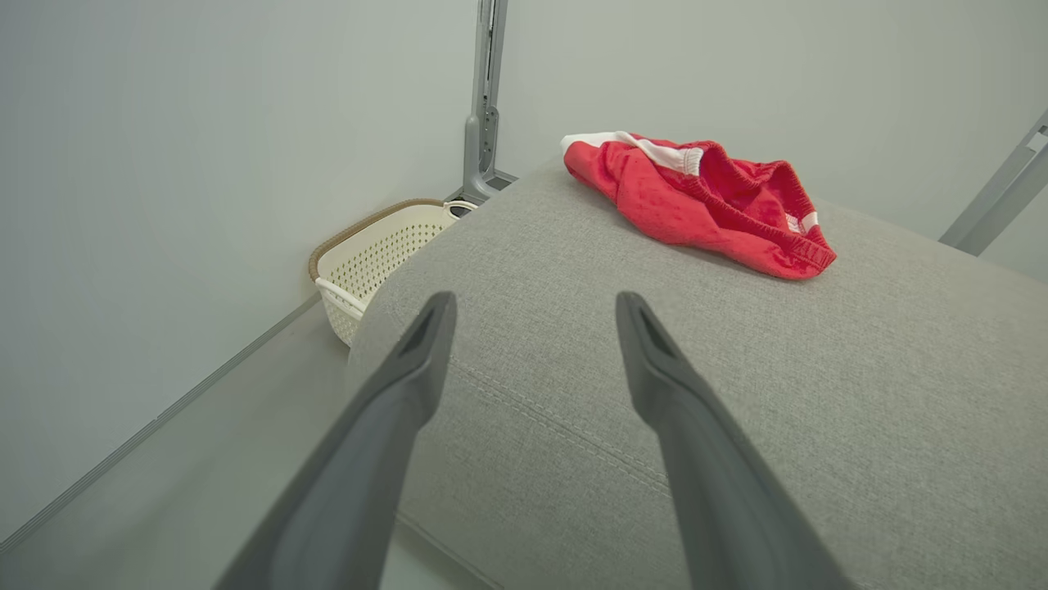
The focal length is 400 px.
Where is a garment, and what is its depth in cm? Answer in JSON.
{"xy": [707, 201], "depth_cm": 34.5}
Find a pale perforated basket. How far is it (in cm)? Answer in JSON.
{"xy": [362, 255], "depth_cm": 68.3}
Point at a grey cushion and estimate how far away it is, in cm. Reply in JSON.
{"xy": [874, 363], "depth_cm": 27.2}
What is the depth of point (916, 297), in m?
0.334
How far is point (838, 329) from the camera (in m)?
0.293
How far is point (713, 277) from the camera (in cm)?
32.3
